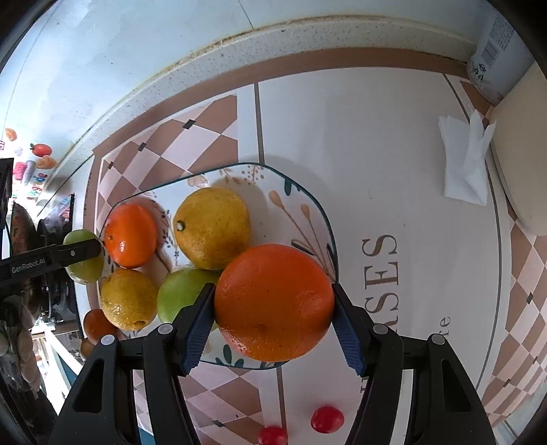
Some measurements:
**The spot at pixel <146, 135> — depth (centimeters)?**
23.2

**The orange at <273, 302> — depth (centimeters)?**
8.9

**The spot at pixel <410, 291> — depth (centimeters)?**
13.9

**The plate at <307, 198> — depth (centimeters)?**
13.8

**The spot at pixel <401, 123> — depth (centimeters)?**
14.8

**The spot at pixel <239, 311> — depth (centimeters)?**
9.1

